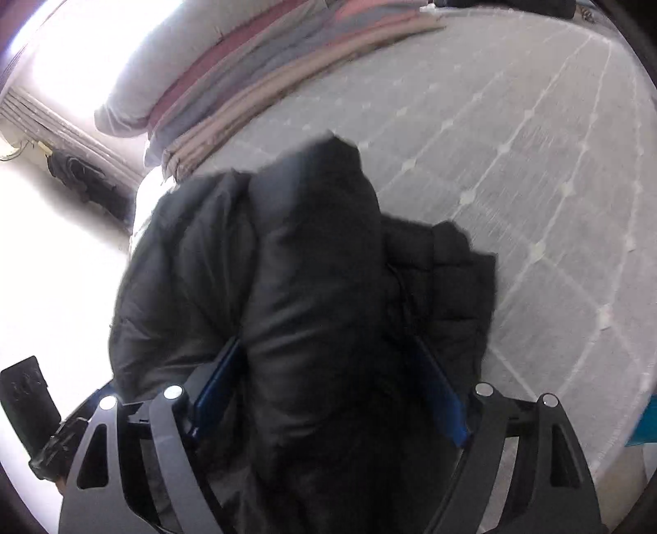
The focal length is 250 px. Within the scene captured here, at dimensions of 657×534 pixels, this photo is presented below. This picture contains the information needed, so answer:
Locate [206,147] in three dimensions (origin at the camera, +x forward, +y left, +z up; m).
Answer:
(0.499, 0.297, 0.298)

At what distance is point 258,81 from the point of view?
422 mm

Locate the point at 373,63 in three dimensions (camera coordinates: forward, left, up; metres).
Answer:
(0.350, -0.078, 0.391)

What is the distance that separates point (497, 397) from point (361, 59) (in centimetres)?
57.2

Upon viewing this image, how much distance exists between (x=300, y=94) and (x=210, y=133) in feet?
0.76

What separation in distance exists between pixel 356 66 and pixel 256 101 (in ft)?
0.74

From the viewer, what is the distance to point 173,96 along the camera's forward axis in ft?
1.31

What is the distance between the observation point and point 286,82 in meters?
0.42

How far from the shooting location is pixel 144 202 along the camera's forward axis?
754 mm

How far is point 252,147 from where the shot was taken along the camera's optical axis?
16.04 inches

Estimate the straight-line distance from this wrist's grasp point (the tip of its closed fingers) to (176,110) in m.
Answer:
0.64

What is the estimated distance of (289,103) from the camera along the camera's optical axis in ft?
1.38

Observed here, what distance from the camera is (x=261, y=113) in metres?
0.47

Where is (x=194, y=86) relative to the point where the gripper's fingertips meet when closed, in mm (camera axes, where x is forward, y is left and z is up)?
(270, 313, 459)

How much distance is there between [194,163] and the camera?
52.6cm

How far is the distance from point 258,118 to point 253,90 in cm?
7.3

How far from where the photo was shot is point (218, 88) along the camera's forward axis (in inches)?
16.72

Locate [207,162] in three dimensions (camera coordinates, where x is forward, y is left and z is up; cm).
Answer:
(51.4, 29.7, 26.4)

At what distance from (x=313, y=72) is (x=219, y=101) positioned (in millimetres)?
226

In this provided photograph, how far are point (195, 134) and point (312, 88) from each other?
0.30 metres
